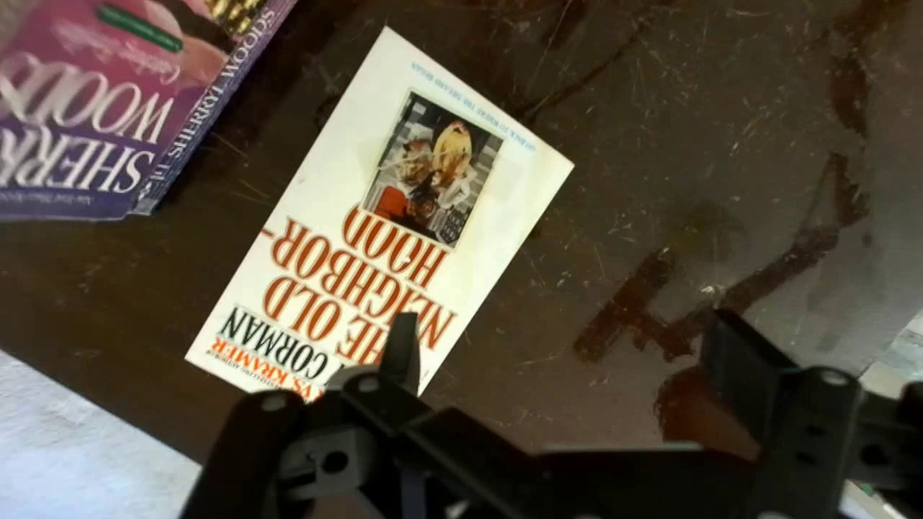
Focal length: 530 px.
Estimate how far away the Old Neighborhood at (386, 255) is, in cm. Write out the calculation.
Actual span ≈ 11.2 cm
Endpoints: (284, 193), (476, 310)
Span in pixels = √((476 − 284)² + (310 − 193)²) = 225 px
Depth = focal length × actual span / span in pixels = 530 × 11.2 / 225 = 26.4 cm
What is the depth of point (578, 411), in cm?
30.9
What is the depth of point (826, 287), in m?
0.307
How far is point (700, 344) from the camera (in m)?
0.307
